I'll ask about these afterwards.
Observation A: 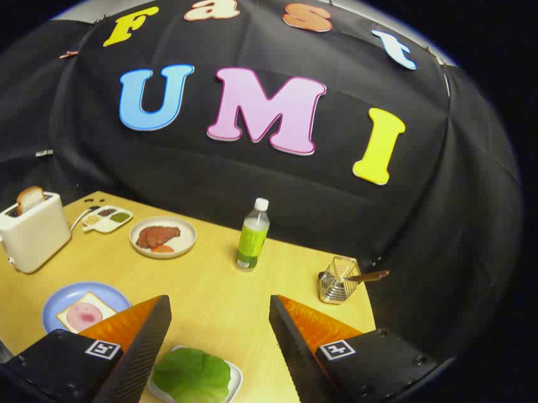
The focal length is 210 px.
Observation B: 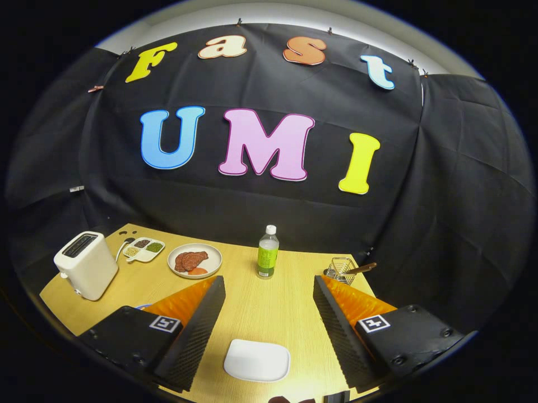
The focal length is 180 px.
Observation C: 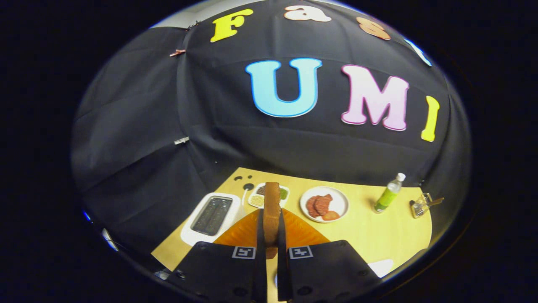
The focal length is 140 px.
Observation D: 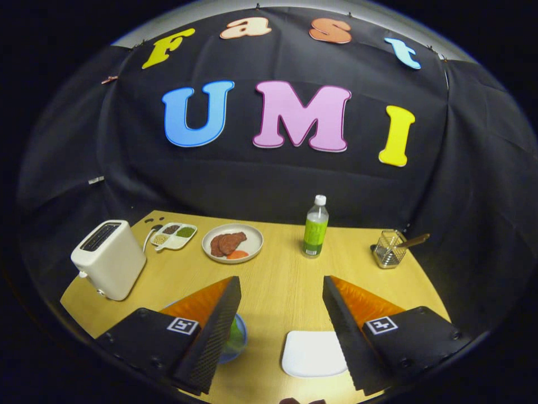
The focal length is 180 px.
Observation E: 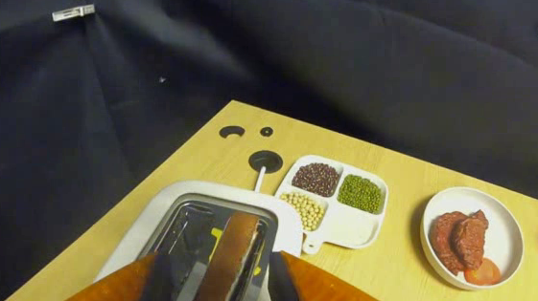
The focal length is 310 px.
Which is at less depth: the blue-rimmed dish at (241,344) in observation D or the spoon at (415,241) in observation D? blue-rimmed dish
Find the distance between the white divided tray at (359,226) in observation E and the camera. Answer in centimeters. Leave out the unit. 41.3
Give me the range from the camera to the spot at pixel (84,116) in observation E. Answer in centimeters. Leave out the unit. 66.6
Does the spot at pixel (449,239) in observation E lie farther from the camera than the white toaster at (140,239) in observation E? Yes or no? yes
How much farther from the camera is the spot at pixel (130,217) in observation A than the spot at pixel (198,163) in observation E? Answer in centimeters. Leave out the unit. 10.1
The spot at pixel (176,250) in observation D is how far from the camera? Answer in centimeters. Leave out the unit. 55.5
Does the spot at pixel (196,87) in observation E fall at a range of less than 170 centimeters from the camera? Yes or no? yes
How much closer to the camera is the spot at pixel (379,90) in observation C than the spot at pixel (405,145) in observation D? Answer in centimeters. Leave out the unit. 21.0
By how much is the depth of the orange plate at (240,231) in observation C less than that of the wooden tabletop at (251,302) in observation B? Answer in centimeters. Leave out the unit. 36.7
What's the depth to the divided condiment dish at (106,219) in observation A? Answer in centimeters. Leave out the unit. 54.5
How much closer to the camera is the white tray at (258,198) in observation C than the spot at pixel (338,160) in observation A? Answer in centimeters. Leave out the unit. 10.7
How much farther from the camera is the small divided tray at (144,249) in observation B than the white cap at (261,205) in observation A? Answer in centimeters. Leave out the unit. 13.1
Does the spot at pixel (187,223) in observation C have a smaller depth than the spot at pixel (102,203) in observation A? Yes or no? yes
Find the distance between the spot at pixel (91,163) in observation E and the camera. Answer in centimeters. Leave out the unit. 73.3
